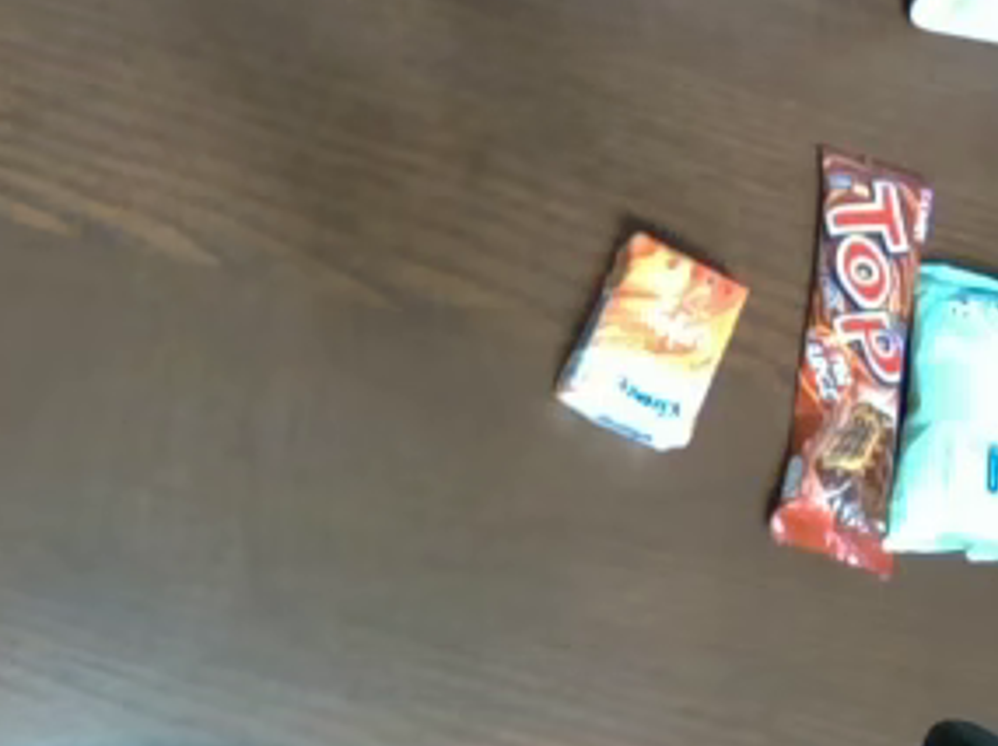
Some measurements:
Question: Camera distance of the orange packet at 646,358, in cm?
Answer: 45.6 cm.

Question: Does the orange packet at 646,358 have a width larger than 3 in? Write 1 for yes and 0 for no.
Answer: 0

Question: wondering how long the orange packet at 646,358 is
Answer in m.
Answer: 0.076 m.

